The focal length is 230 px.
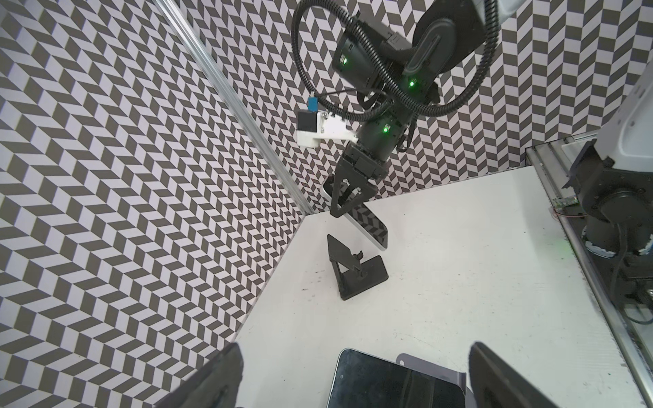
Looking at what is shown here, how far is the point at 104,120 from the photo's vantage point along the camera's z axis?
1.465 ft

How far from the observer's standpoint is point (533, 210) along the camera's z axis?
0.45m

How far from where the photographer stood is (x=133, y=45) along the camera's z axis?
0.50 meters

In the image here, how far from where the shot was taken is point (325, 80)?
0.61 m

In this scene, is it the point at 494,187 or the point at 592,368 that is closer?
the point at 592,368

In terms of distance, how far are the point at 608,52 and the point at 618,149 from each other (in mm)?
392

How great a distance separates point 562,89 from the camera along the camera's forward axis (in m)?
0.51

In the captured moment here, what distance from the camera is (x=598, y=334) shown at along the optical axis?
0.29m

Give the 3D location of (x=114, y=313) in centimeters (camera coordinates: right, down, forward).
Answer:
(-44.5, 16.0, 43.0)

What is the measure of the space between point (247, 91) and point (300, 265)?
512 millimetres

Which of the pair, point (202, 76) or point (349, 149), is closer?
point (349, 149)

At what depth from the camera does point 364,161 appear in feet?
1.01

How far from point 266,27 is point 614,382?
0.86 metres

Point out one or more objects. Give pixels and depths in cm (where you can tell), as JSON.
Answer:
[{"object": "dark phone", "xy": [388, 385], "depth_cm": 24.9}, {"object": "silver-edged phone", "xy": [361, 218], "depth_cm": 36.4}, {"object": "empty black folding phone stand", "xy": [356, 272]}]

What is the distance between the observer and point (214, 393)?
0.246 feet

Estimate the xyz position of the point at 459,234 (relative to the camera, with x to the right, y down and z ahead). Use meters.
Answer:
(0.231, 0.023, 0.489)

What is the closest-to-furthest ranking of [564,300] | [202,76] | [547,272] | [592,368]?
[592,368]
[564,300]
[547,272]
[202,76]

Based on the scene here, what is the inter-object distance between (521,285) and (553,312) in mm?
52
